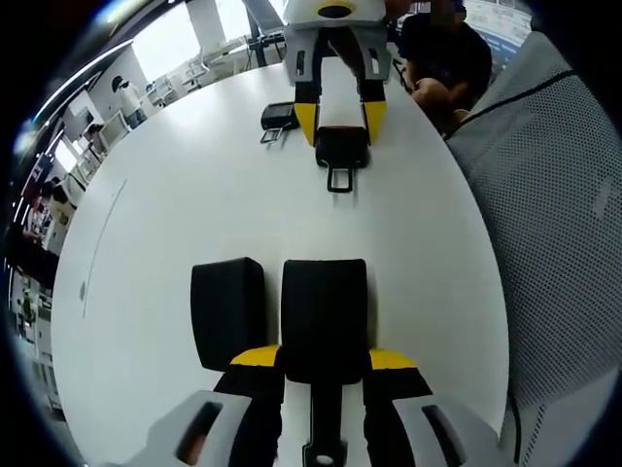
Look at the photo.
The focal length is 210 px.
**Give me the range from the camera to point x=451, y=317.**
~124 mm

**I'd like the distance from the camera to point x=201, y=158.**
~226 mm

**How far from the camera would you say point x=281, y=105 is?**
~220 mm

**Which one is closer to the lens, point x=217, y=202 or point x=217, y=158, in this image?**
point x=217, y=202

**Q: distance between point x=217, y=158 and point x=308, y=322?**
~229 mm

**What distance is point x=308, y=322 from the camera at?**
~101 mm

